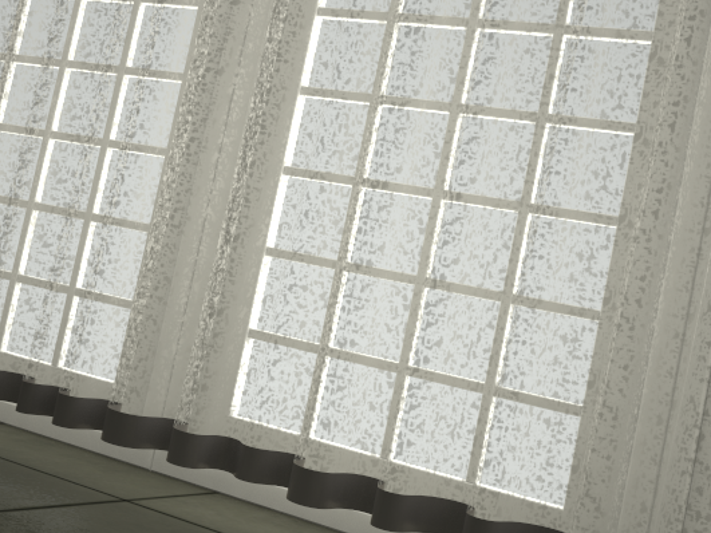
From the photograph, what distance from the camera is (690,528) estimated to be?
162 centimetres

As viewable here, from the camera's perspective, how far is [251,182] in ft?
6.57

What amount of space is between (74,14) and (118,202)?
1.35 ft

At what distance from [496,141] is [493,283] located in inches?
8.9

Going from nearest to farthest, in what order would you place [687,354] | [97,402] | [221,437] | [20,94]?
[687,354], [221,437], [97,402], [20,94]

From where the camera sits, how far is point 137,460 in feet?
8.07

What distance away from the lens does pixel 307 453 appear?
188 cm

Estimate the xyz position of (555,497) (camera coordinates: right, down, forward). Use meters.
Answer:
(0.30, 0.35, 1.81)

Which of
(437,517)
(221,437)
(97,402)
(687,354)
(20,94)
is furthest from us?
(20,94)

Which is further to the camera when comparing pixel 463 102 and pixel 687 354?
pixel 463 102

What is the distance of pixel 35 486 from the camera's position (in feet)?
6.75

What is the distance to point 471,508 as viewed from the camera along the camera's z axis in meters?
1.77

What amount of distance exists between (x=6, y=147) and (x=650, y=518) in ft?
4.62

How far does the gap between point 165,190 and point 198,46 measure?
267mm

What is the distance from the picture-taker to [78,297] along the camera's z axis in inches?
87.9

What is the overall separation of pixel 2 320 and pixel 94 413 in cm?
27

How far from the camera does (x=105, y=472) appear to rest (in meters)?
2.33

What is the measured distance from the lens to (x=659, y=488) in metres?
1.73

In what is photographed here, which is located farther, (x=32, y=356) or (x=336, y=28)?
(x=32, y=356)

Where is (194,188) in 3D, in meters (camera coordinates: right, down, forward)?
(-0.28, -0.14, 2.08)

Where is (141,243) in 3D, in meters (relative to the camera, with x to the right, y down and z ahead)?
(-0.40, -0.04, 2.19)

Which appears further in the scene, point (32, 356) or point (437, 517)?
point (32, 356)

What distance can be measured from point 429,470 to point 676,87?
69cm
